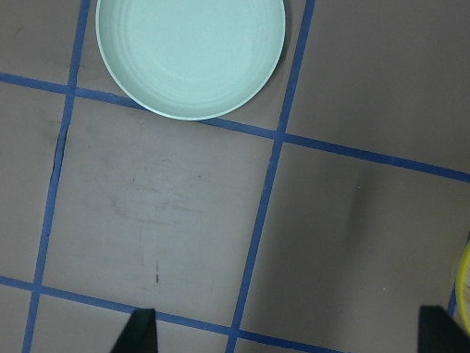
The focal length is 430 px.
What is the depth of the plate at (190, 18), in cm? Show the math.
Real size ≈ 20.1 cm
Edges: (96, 29), (284, 29)
Apparent size = 284 − 96 = 188 px
Depth = focal length × real size / apparent size = 430 × 20.1 / 188 = 46.0 cm
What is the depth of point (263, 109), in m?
0.484
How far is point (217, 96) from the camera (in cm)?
47.7
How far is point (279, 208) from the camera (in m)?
0.496
